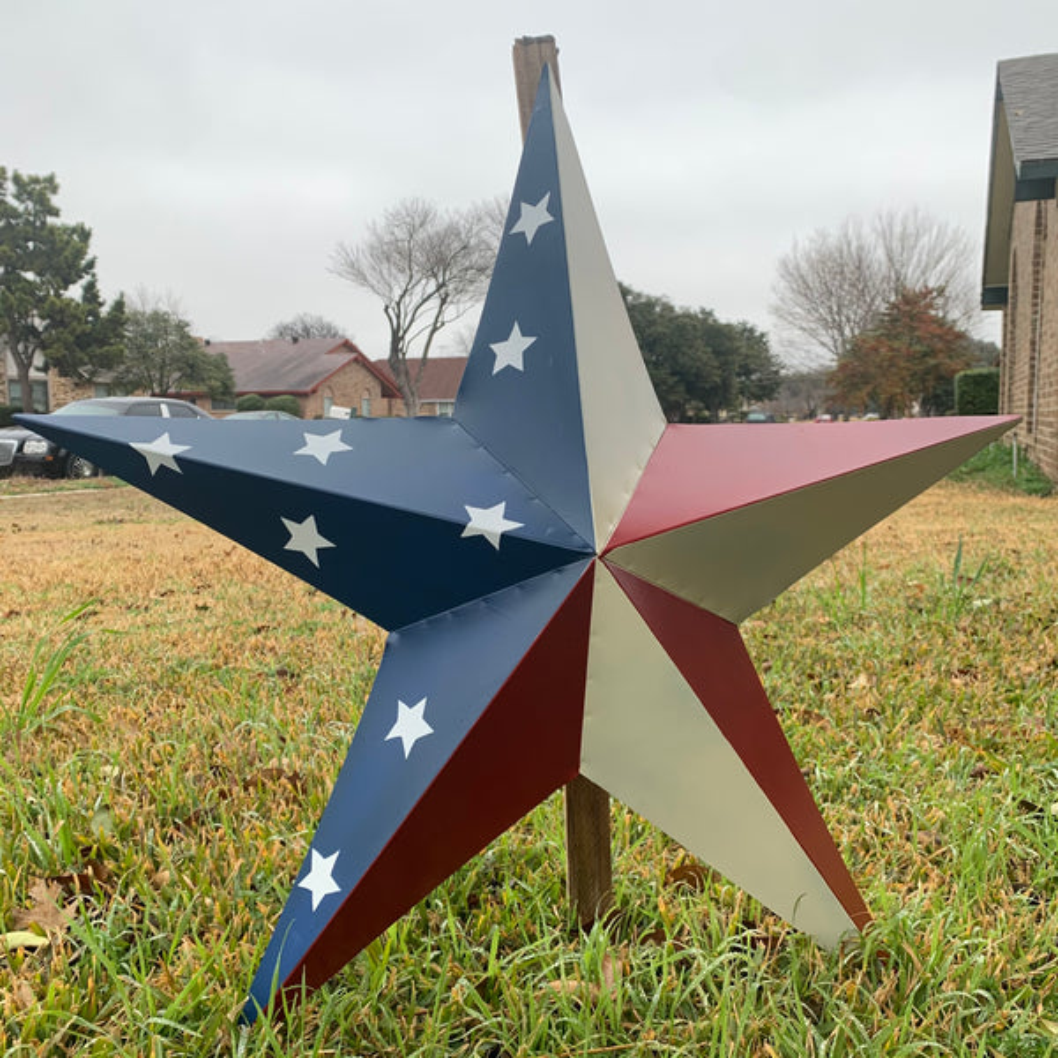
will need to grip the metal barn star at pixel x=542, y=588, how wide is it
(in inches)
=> around 33.8 in
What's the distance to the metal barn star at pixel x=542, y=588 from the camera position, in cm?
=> around 89.5 cm
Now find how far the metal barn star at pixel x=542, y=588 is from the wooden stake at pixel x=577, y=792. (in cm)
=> around 22.2 cm
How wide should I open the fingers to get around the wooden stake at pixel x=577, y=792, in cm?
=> around 3.5 cm
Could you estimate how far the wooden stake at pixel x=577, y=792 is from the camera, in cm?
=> around 98.9 cm
